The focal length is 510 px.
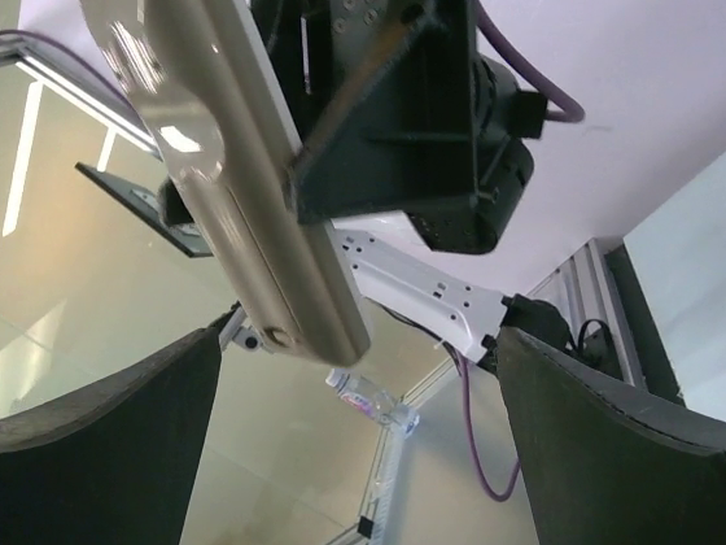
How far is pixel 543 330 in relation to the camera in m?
0.49

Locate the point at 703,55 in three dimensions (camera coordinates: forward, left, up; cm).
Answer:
(60.2, -40.6, 25.9)

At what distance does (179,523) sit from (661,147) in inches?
29.09

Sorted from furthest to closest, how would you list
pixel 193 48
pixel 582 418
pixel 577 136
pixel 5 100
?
1. pixel 5 100
2. pixel 577 136
3. pixel 193 48
4. pixel 582 418

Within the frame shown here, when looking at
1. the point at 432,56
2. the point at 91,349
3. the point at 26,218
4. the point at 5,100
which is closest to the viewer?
the point at 432,56

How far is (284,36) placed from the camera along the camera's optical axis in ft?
0.67

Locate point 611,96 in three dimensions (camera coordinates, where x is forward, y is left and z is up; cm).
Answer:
(65.6, -32.2, 22.8)

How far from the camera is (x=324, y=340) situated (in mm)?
171

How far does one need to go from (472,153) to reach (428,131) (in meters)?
0.02

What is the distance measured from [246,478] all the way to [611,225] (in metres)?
1.14

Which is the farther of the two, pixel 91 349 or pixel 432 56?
pixel 91 349

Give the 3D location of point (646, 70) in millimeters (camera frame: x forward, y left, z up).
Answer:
(628, -352, 251)

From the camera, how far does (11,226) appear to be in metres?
1.36

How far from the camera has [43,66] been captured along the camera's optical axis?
2.738 ft

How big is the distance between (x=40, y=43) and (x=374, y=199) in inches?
36.99

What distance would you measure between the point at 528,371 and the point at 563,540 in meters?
0.04

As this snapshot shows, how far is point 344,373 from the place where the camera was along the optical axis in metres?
0.92

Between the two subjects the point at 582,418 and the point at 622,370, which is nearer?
the point at 582,418

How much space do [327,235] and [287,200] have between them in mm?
19

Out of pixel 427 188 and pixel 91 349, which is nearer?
pixel 427 188

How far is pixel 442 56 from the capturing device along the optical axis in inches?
6.80

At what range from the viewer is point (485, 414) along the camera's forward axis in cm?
73.0

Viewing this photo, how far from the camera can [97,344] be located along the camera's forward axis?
4.942ft
